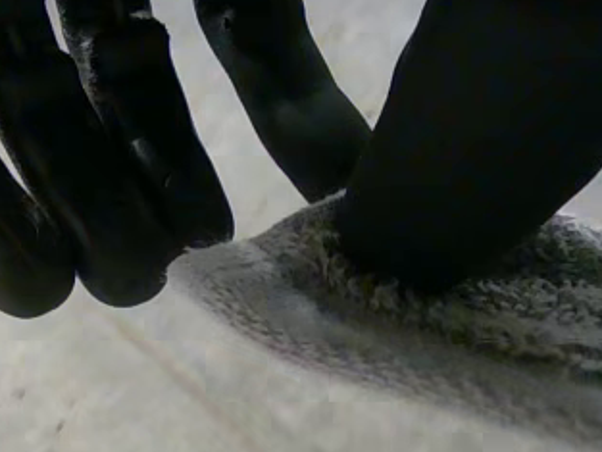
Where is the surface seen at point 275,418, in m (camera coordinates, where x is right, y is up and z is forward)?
(-0.027, -0.209, 0.807)

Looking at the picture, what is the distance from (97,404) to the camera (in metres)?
0.800

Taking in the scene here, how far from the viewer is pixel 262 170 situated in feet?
3.294

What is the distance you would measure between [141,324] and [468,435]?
38.4 cm

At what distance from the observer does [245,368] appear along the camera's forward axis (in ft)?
2.752

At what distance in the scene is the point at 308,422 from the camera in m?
0.807

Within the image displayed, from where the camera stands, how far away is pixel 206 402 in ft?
2.658

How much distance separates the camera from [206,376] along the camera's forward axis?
0.830 metres

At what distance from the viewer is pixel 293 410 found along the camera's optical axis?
0.813 metres

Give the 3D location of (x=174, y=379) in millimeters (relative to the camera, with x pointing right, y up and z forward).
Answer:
(-142, -172, 824)

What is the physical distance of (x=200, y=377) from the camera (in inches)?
32.61

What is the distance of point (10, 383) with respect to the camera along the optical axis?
807mm

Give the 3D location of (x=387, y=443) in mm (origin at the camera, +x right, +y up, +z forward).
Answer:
(92, -232, 799)
